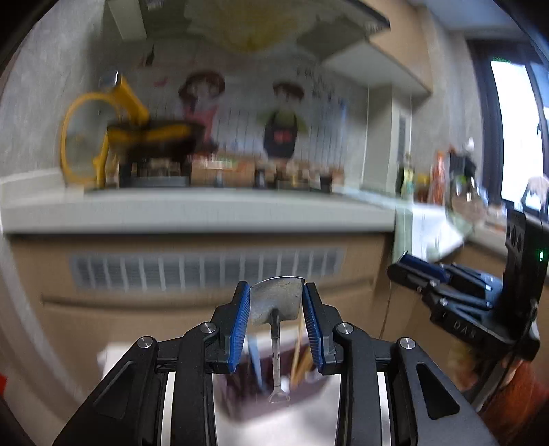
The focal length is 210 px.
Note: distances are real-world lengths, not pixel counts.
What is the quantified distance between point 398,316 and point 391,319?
0.054 meters

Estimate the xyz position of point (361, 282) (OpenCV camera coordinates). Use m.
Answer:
(0.245, 0.164, 0.542)

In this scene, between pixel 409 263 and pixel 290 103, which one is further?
pixel 290 103

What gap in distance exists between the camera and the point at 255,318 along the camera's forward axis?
0.130m

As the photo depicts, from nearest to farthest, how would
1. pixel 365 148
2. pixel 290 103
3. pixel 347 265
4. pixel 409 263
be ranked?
pixel 409 263, pixel 347 265, pixel 290 103, pixel 365 148

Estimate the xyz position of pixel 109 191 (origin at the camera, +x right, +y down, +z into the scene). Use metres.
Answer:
(-0.276, -0.056, 0.273)

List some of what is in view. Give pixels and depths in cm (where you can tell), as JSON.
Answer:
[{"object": "yellow-rimmed glass lid", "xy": [79, 144]}, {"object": "dark pan", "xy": [160, 136], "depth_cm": 41.0}, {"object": "grey tabletop", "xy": [205, 209], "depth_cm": 31.4}]

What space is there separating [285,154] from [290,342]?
83.1 centimetres

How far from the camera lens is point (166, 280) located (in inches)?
13.30

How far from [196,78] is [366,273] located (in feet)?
3.231

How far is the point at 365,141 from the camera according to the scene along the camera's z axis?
1115 mm

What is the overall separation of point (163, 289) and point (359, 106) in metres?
1.287

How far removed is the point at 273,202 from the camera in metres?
0.353

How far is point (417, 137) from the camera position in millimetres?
950

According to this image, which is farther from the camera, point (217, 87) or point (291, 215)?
point (217, 87)

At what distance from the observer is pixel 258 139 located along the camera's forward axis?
0.896 meters

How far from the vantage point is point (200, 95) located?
0.746 m

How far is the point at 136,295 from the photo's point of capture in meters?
0.319
